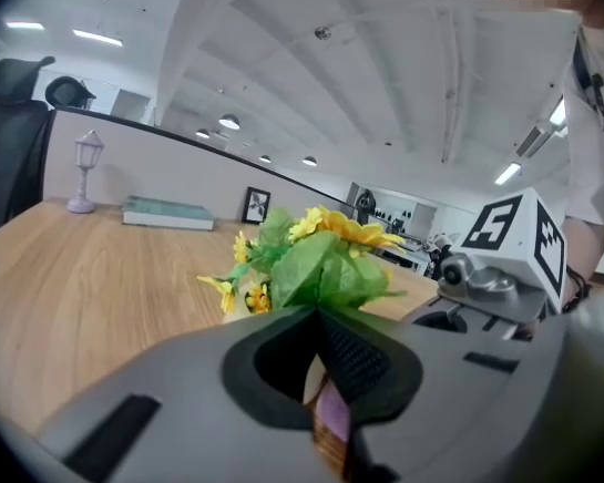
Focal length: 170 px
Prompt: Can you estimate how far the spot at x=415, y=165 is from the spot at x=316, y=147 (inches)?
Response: 137.7 in

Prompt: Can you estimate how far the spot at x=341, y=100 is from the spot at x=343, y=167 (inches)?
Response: 98.2 in

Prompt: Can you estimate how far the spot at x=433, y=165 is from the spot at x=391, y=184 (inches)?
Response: 59.0 in

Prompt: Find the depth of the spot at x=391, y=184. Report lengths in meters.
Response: 4.836 m

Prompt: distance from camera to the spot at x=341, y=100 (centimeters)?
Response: 304.8 cm

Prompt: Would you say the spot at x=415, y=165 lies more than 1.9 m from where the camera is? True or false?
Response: True

